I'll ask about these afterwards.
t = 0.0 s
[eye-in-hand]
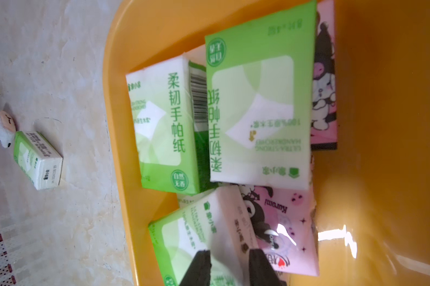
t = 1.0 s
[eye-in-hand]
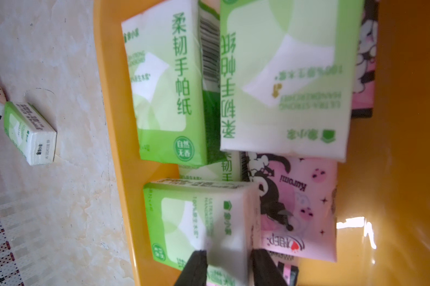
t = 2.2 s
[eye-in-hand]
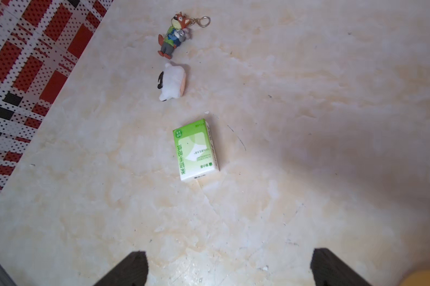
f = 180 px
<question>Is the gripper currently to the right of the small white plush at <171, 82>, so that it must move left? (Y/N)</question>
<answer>Y</answer>
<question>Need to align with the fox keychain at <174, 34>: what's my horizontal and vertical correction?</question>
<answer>left: 0.094 m; up: 0.132 m</answer>
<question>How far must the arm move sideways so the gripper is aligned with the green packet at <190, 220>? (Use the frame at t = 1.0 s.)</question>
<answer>left: 0.020 m</answer>
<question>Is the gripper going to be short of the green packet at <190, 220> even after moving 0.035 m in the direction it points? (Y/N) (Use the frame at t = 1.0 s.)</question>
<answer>N</answer>
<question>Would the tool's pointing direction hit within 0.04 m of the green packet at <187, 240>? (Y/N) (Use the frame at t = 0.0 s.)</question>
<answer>Y</answer>
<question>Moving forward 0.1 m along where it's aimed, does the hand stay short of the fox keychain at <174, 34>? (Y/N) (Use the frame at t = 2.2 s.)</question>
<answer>Y</answer>
